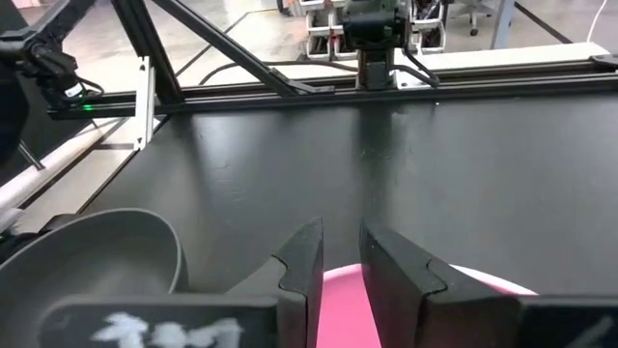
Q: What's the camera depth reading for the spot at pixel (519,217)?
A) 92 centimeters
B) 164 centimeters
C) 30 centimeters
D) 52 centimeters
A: C
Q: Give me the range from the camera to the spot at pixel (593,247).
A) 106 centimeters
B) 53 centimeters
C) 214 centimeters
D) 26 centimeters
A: D
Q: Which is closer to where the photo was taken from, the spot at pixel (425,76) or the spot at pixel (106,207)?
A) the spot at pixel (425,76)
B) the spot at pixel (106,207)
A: B
